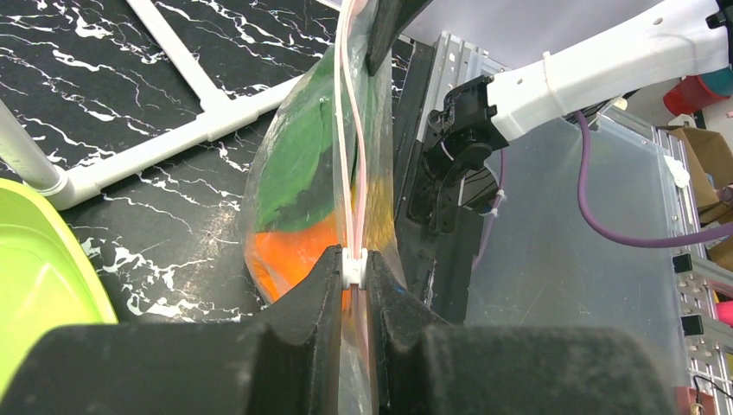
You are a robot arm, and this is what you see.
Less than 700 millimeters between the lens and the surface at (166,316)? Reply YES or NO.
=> YES
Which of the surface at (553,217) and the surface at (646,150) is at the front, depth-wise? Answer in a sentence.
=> The nearer one is the surface at (553,217).
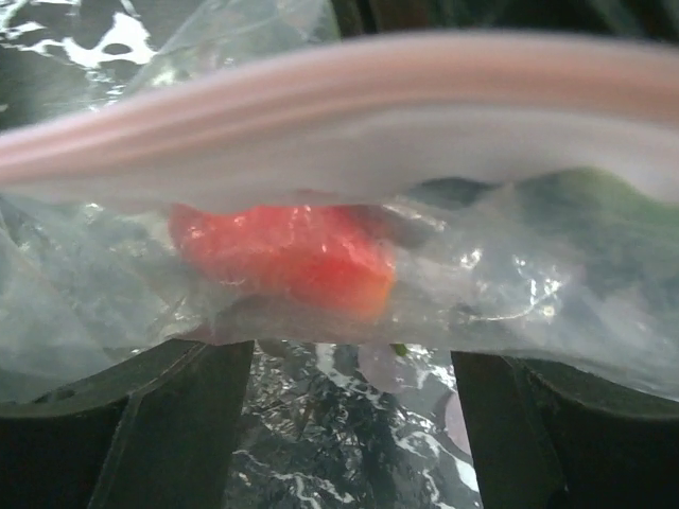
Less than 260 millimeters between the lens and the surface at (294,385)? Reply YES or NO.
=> YES
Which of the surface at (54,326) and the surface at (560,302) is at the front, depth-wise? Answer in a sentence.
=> The nearer one is the surface at (54,326).
